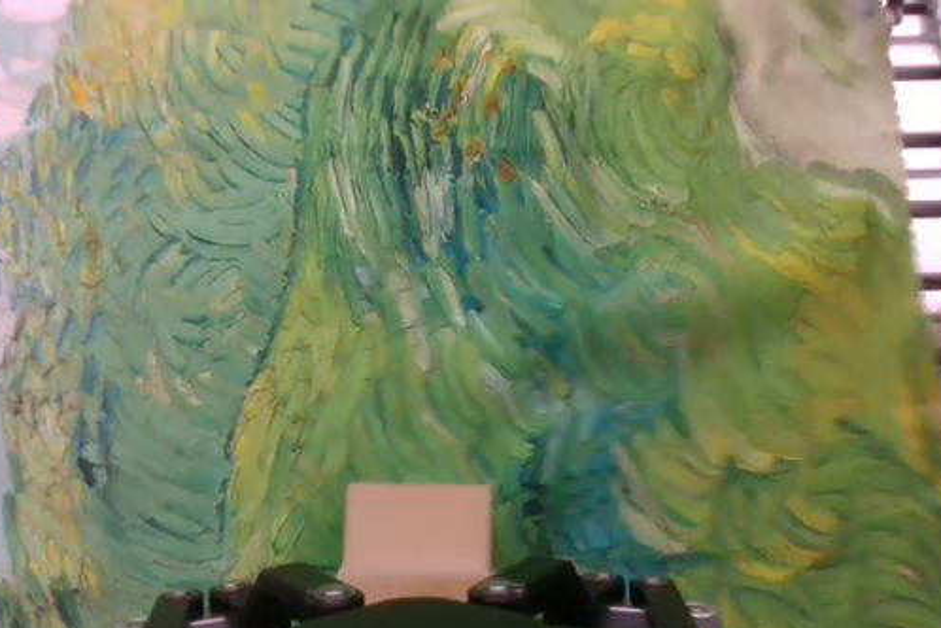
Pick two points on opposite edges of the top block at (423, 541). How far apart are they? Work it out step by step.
Physical size ~ 5.9 cm
Edge pixels: (344, 541), (490, 541)
Size in pixels = 490 - 344 = 146 px
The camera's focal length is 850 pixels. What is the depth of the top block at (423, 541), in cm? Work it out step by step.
Distance from the camera = focal length * physical size / size in pixels = 850 * 5.9 / 146 = 34.3 cm
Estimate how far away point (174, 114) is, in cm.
43.9
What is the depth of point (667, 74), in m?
0.461
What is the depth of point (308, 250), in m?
0.429
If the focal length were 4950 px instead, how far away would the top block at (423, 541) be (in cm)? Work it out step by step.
Distance from the camera = focal length * physical size / size in pixels = 4950 * 5.9 / 146 = 200.0 cm
